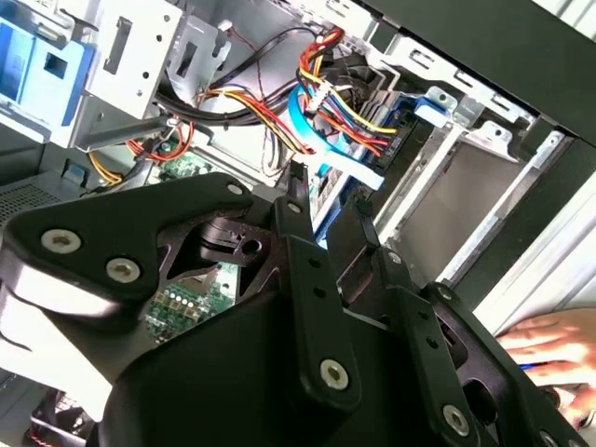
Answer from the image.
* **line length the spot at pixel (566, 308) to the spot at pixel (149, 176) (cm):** 46.8
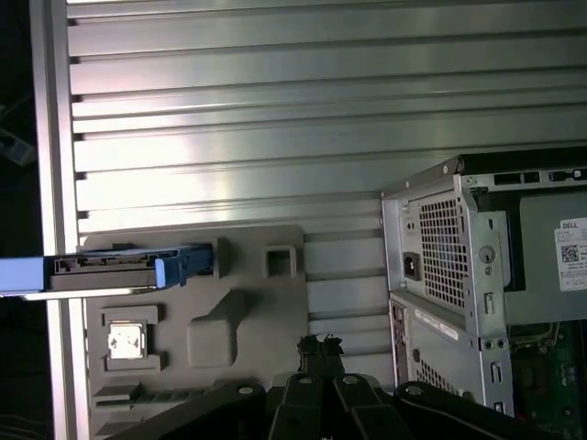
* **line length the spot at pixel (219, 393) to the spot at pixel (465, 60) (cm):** 40.4
